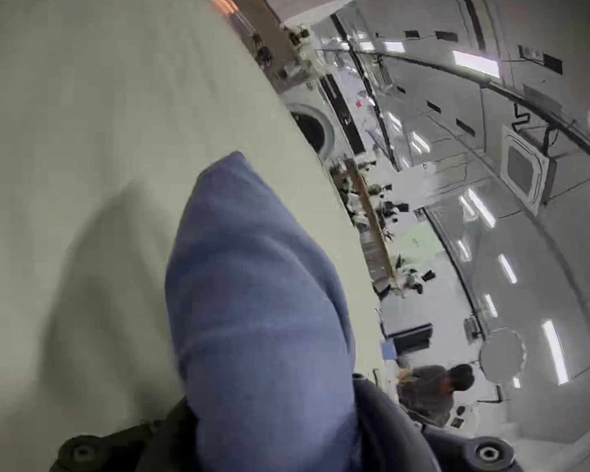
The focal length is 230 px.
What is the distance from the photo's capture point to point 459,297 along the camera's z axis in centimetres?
675.7

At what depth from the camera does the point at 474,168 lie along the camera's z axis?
5.69m

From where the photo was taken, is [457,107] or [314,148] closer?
[314,148]

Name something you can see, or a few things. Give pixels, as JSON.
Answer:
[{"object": "blue shirt", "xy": [252, 288]}, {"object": "person", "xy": [434, 390]}]

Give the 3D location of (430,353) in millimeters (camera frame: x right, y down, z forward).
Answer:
(4502, 3692, 6099)

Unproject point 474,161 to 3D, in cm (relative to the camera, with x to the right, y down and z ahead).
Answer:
(545.4, -243.7, 557.6)

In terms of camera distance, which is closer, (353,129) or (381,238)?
(353,129)

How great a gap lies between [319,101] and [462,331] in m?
8.58

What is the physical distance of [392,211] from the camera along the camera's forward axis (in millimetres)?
4346

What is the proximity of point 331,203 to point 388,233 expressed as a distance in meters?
4.28

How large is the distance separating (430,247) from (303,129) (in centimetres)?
471.0

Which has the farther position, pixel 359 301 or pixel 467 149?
pixel 467 149

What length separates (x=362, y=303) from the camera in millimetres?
681

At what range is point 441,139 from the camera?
20.575 ft

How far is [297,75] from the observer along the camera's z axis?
118.9cm

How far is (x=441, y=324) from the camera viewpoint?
20.710 feet

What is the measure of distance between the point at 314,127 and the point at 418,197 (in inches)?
249.40

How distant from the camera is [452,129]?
6662mm
